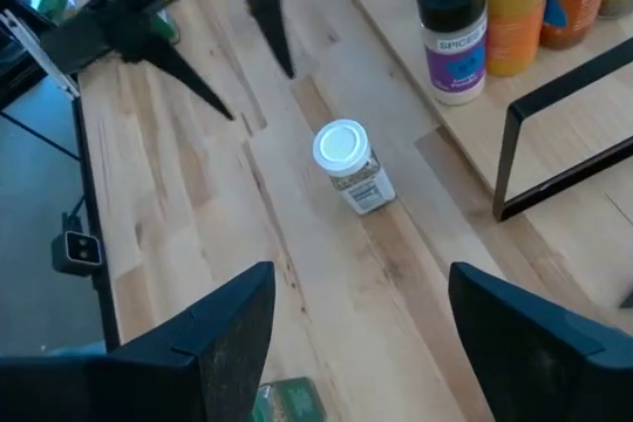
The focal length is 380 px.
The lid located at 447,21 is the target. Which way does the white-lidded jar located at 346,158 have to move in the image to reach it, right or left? right
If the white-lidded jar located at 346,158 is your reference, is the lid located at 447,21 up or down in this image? up
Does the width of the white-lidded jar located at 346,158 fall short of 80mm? yep
